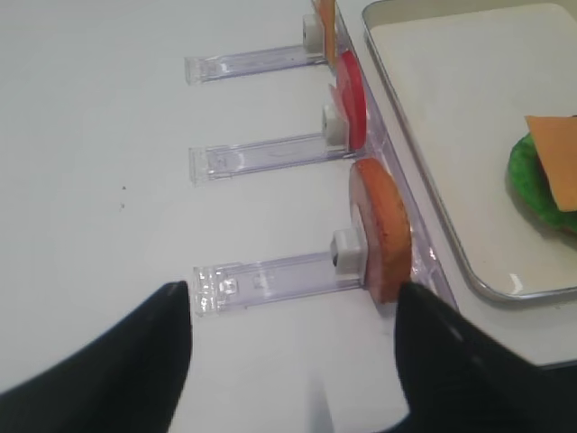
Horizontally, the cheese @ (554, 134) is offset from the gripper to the right.
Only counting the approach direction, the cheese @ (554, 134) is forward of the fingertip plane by twenty-three centimetres.
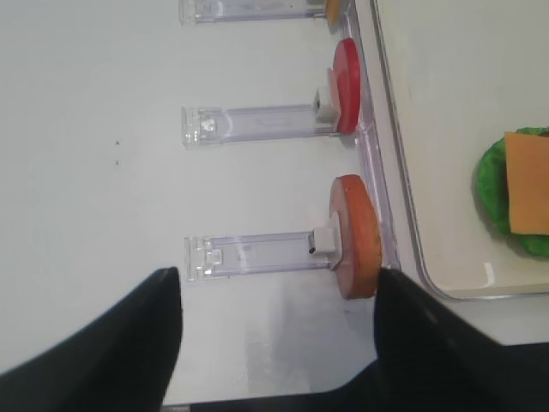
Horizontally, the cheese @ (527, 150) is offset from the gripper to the right.
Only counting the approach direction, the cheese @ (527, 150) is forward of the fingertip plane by twenty-three centimetres.
